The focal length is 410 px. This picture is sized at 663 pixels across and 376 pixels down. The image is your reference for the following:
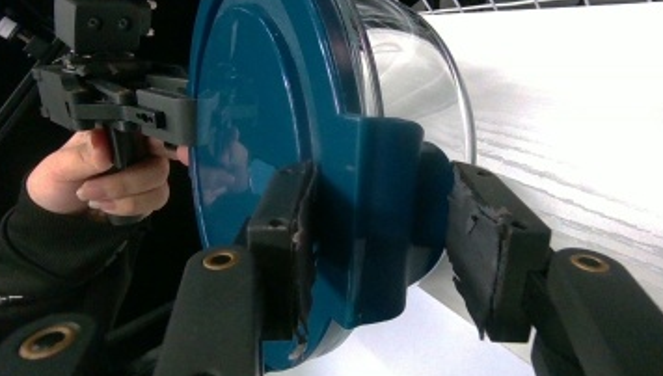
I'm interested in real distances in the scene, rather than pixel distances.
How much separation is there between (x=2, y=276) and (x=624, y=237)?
47.0cm

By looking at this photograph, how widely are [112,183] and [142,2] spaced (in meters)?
0.113

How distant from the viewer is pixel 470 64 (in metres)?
0.500

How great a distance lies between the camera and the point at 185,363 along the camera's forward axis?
0.046m

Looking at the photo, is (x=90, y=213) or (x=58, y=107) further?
(x=90, y=213)

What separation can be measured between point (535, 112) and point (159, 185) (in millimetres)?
356

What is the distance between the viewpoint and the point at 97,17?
0.228 m

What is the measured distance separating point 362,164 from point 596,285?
4.6 centimetres

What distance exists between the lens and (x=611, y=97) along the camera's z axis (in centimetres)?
35.4

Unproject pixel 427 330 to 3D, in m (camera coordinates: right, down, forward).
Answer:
(0.089, 0.131, 0.373)

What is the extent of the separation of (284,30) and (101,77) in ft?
0.569

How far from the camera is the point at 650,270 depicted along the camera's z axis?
10.60 inches

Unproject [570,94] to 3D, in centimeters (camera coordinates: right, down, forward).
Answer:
(23.3, -9.2, 38.5)

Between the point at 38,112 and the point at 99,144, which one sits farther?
the point at 38,112

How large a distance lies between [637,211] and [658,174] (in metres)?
0.034

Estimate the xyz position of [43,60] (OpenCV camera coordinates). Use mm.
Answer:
(-680, -302, 954)

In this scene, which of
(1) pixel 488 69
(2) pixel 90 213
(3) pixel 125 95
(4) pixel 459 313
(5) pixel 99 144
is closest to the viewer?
(3) pixel 125 95

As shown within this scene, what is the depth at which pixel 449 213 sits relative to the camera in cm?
9.9

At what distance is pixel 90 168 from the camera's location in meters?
0.245

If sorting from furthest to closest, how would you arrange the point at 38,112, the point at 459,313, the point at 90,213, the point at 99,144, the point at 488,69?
the point at 38,112 → the point at 488,69 → the point at 459,313 → the point at 90,213 → the point at 99,144

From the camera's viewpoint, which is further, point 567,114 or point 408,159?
point 567,114

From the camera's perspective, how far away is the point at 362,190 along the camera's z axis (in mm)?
86

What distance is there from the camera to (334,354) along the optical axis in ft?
1.415
